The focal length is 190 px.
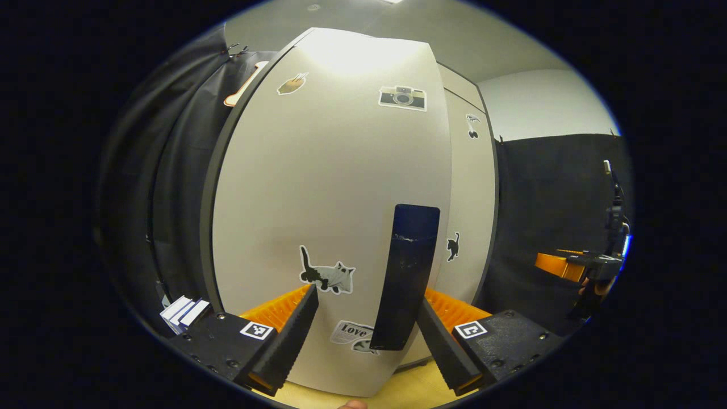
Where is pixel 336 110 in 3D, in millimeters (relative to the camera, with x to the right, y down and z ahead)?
(-23, -98, 139)

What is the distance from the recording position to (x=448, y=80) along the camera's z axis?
1.047ft

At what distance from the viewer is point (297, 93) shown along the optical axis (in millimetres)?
141

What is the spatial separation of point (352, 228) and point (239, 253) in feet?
0.347

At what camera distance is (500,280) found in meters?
0.250

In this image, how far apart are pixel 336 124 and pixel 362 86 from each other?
6.1cm

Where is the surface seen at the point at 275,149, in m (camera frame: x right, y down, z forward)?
(-0.075, -0.057, 0.136)

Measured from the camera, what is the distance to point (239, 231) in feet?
0.429

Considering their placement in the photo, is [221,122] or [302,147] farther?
[221,122]

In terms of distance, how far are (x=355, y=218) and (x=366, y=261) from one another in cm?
3.8

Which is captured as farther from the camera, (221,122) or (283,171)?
(221,122)

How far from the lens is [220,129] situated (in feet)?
1.248

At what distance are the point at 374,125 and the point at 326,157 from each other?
50mm

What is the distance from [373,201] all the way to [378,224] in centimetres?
2.0

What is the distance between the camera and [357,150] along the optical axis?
0.136 metres

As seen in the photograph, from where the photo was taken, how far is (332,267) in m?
0.130

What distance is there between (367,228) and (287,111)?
142mm

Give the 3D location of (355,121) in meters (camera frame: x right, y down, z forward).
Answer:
(-0.006, -0.083, 0.139)

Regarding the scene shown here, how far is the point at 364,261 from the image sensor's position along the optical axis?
0.426ft

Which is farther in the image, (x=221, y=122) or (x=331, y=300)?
(x=221, y=122)

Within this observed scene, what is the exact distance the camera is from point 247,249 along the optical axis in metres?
0.130
